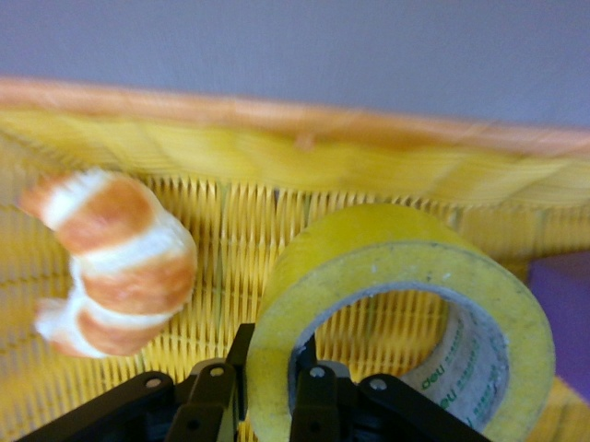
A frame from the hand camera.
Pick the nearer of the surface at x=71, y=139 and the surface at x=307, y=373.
the surface at x=307, y=373

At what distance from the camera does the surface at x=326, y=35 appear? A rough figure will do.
18cm

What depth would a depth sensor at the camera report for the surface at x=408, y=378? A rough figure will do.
20cm

